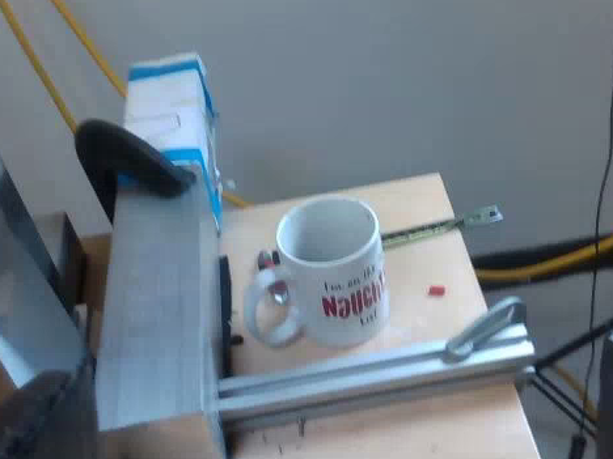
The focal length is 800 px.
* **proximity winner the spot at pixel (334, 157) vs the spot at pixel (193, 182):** spot at pixel (193, 182)
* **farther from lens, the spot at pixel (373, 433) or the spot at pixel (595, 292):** spot at pixel (595, 292)
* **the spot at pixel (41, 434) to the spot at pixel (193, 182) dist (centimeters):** 65
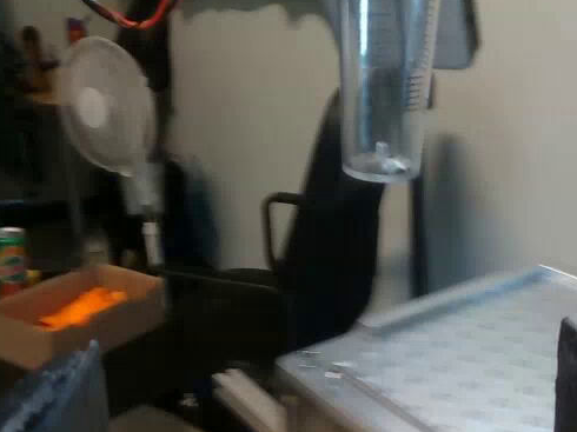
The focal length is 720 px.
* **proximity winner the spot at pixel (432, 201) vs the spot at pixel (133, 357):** spot at pixel (133, 357)
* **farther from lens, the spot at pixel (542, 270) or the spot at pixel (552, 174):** spot at pixel (552, 174)
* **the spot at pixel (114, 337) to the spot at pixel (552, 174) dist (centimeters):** 84
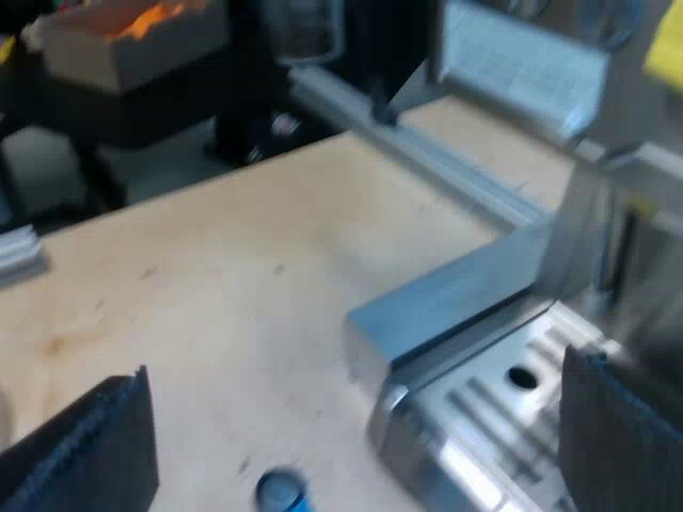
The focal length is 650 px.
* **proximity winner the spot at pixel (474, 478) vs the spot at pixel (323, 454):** spot at pixel (474, 478)
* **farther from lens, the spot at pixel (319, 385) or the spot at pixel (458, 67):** spot at pixel (319, 385)
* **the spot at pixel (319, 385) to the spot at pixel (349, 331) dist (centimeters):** 5
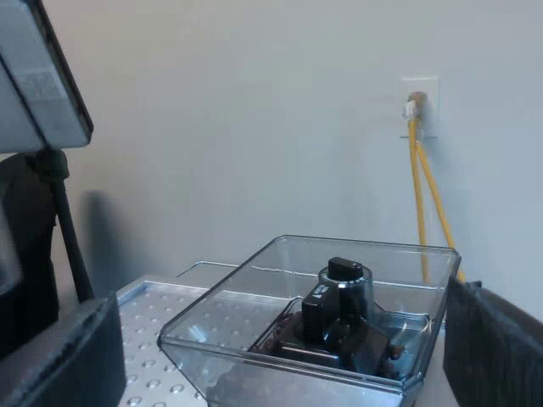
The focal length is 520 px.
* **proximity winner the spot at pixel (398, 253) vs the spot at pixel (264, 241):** spot at pixel (398, 253)
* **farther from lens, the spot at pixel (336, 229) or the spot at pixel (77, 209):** spot at pixel (77, 209)
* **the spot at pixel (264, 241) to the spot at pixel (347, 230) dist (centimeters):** 22
